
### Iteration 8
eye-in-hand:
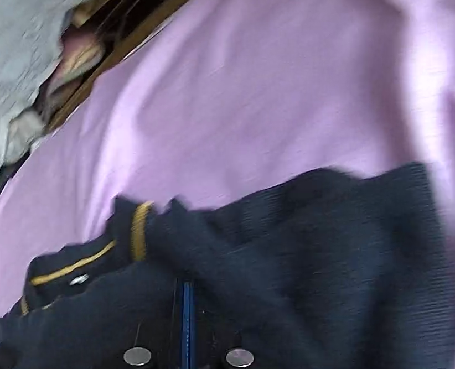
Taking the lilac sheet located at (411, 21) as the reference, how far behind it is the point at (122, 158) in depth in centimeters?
About 11.0 cm.
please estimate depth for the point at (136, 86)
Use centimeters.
About 24.0 cm.
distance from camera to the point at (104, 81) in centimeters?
About 31.5 cm.

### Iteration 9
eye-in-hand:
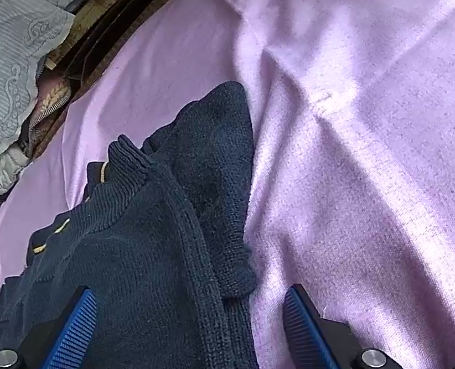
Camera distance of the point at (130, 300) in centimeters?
About 13.4 cm.
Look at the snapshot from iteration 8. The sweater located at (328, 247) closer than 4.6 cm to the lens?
No.

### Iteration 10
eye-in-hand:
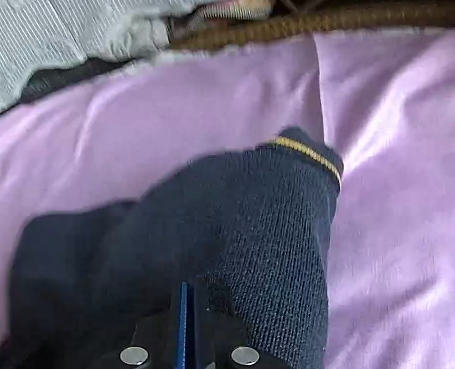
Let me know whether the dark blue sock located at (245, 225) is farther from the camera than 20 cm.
No.
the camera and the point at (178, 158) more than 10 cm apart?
Yes.
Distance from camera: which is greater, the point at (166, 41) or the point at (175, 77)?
The point at (166, 41).
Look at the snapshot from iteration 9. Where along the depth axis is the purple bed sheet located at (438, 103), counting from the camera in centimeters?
About 10.6 cm.
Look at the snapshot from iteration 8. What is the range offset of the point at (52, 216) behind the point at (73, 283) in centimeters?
About 8.4 cm.
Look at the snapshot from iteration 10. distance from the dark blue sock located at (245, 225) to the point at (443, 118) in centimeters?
About 18.5 cm.
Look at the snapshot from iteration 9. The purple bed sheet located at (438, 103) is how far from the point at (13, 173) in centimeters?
About 70.8 cm.
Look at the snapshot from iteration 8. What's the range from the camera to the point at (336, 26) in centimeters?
About 15.5 cm.
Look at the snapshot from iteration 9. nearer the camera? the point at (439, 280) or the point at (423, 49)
The point at (439, 280).
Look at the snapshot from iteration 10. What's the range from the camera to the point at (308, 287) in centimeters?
About 11.7 cm.
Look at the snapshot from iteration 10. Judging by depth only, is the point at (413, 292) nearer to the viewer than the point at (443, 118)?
Yes.
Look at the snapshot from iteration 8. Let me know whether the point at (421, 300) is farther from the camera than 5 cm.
Yes.
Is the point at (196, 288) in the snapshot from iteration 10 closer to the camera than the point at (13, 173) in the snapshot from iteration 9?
Yes.
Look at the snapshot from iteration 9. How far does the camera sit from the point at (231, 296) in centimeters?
About 11.5 cm.
